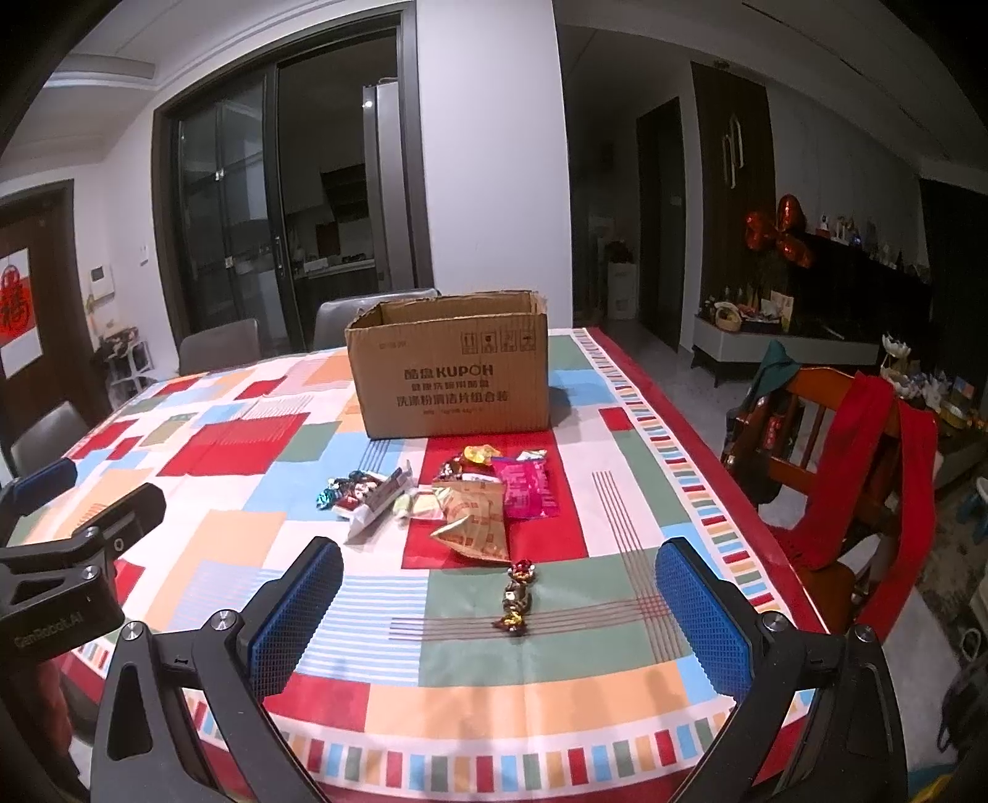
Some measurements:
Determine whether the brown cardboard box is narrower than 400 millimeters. yes
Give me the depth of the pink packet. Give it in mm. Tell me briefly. Somewhere near 343 millimeters.
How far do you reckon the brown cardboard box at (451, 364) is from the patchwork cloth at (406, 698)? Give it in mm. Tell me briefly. My estimate is 332 millimeters.
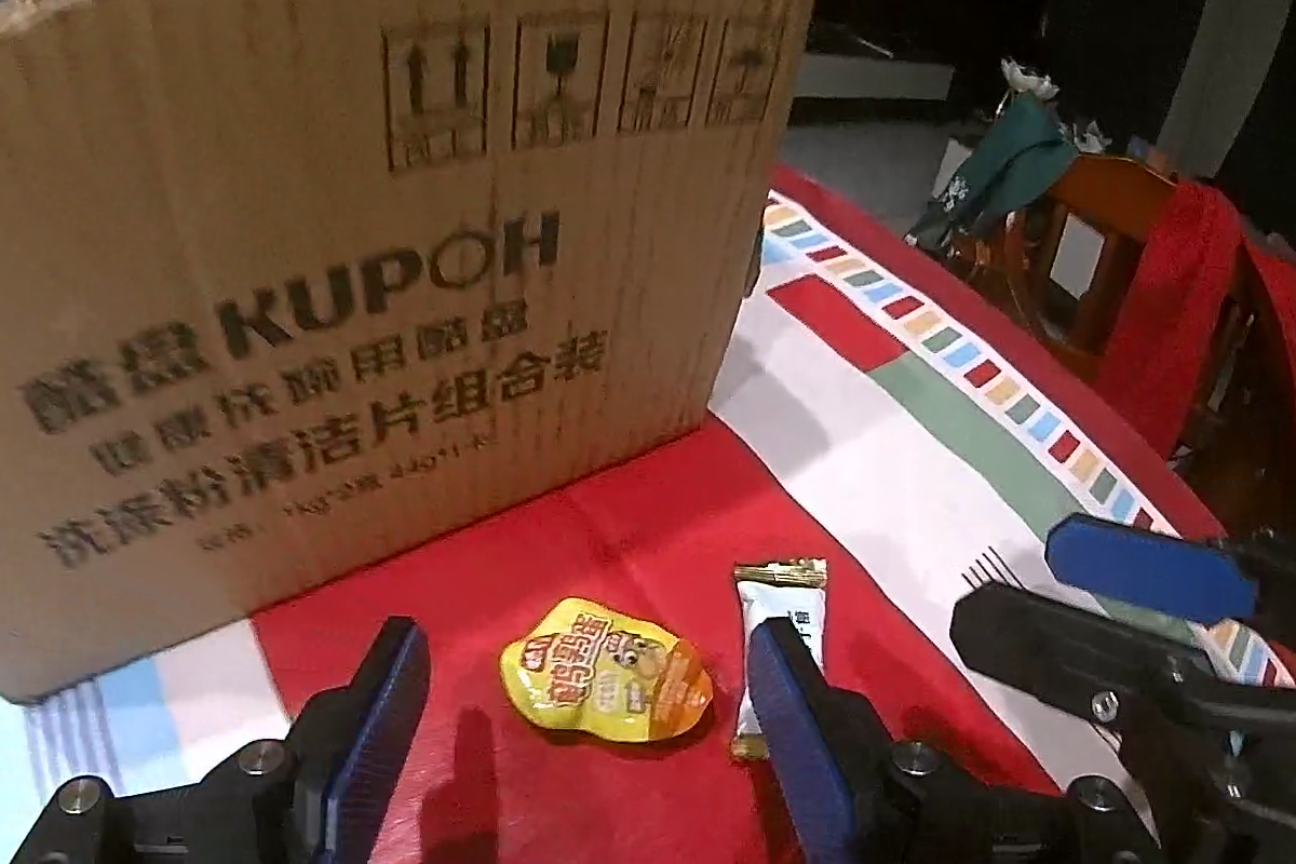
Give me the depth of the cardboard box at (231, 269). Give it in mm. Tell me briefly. Somewhere near 89 millimeters.
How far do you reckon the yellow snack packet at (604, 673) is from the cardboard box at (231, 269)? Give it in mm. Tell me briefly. My estimate is 108 millimeters.
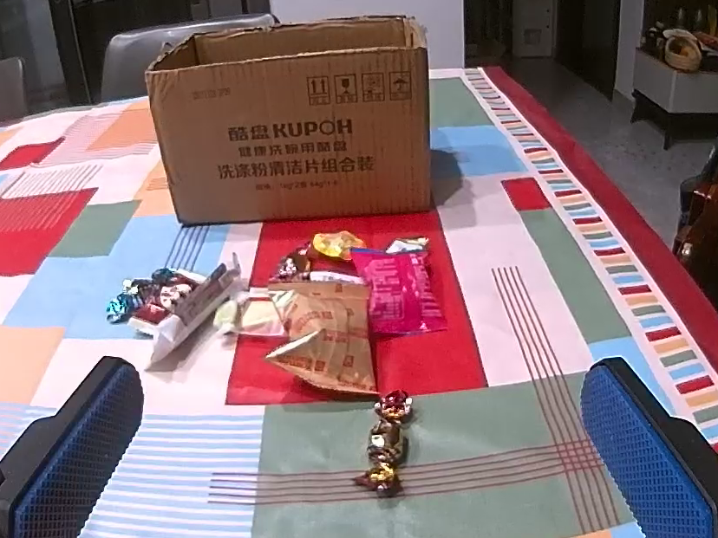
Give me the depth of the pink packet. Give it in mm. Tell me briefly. Somewhere near 343 millimeters.
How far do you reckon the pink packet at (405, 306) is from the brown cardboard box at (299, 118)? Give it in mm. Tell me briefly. My estimate is 174 millimeters.
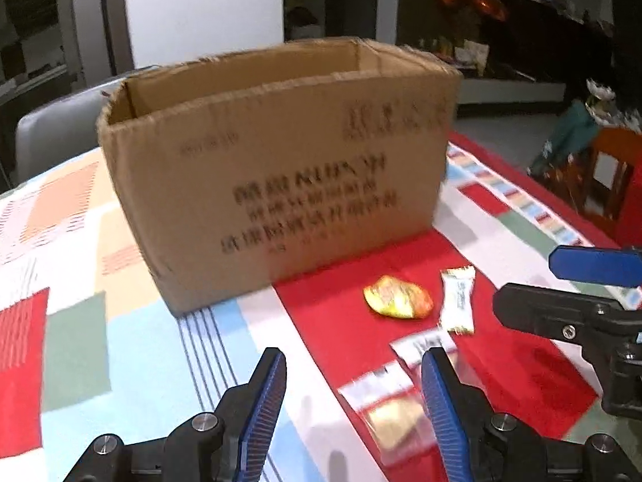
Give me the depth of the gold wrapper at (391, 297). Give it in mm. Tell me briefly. Somewhere near 237 millimeters.
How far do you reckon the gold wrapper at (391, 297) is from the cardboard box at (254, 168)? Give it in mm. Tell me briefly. My estimate is 122 millimeters.
